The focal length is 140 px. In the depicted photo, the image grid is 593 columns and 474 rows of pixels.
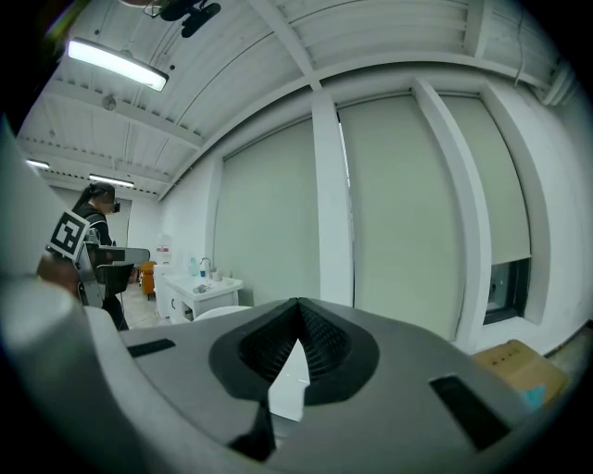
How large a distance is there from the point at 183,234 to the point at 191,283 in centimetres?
155.8

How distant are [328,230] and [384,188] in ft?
1.890

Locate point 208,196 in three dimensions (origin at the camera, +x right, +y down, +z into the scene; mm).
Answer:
(-1424, -562, 1986)

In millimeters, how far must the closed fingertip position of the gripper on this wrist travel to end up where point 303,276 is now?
1199

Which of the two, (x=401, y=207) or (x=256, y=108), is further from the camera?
(x=256, y=108)

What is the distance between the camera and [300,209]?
4.360 feet

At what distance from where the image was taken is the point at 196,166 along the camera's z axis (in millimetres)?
2418

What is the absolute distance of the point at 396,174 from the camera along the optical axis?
950 millimetres

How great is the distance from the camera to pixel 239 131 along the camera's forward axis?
1.776 metres

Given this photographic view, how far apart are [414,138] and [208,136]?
9.490 ft

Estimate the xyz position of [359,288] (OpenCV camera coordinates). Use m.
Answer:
(0.491, 0.443, 0.994)

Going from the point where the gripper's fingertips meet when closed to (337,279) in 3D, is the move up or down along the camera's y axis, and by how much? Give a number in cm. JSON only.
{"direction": "down", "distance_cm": 29.0}

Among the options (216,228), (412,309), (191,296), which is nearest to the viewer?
(412,309)

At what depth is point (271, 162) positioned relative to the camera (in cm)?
157.5

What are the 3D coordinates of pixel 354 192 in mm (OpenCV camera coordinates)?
(476, -330, 1091)

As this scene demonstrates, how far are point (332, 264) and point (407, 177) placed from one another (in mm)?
923

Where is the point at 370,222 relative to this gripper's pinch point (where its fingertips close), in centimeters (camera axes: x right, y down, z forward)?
(57.7, -12.4, 91.1)

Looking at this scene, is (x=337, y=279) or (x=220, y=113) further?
(x=220, y=113)

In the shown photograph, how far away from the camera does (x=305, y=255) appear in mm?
1260

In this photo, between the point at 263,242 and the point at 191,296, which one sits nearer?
the point at 191,296

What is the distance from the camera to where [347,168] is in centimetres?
113.0

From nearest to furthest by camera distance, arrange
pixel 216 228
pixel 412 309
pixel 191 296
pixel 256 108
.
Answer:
pixel 412 309 < pixel 191 296 < pixel 256 108 < pixel 216 228

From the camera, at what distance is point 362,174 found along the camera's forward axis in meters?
1.071

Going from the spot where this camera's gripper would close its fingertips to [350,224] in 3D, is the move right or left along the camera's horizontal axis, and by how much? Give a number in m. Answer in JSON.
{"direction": "right", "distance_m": 0.402}

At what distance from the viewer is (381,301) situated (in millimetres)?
912

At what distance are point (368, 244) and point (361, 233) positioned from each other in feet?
0.328

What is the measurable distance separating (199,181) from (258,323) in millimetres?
2971
